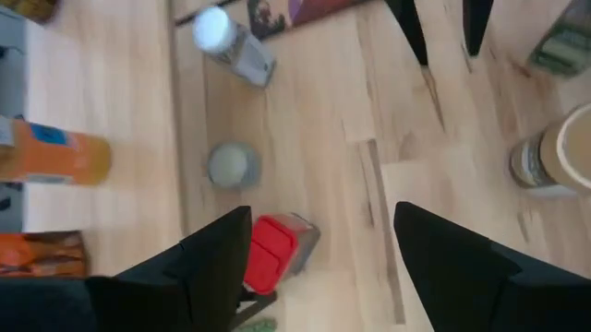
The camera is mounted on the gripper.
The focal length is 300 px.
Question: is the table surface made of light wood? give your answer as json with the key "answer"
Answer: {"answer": "yes"}

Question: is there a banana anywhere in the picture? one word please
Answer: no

Question: I'd like the distance from the camera to the spot at column 47, row 93. Report lengths in centimeters.
Answer: 30.9 cm

Question: distance from camera to the spot at column 142, row 168, in centimeters?
Answer: 25.2 cm

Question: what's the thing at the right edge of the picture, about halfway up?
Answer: a jar with a tan lid

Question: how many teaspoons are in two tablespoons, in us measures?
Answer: six teaspoons

Question: How far is the red-lidded jar @ column 272, row 254 to the spot at column 271, row 53, in centimeters?
Answer: 24.5 cm

